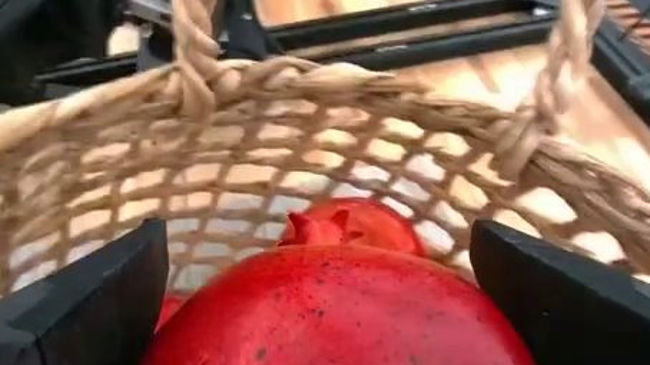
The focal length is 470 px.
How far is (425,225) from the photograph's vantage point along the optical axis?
24.5 centimetres

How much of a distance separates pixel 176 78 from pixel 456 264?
175 mm

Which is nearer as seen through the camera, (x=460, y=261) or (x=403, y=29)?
(x=460, y=261)

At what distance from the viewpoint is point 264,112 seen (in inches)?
7.42

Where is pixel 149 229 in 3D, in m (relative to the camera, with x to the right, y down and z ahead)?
(-0.037, 0.010, 0.095)

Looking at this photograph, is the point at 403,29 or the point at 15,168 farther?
the point at 403,29

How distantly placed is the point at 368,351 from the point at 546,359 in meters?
0.04

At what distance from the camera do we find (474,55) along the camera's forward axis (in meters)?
0.47

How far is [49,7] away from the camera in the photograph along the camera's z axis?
6.53 inches

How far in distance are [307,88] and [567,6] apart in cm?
8.2

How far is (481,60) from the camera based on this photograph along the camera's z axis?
0.46m

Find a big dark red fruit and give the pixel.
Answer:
[335,327]

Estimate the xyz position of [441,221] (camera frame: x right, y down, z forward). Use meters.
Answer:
(0.057, 0.019, 0.235)

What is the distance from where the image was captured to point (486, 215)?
0.686 feet

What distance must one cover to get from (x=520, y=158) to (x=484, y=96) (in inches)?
11.63

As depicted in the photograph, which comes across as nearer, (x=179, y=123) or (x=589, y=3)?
(x=589, y=3)

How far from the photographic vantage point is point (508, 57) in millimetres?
465

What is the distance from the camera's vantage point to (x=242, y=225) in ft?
0.90
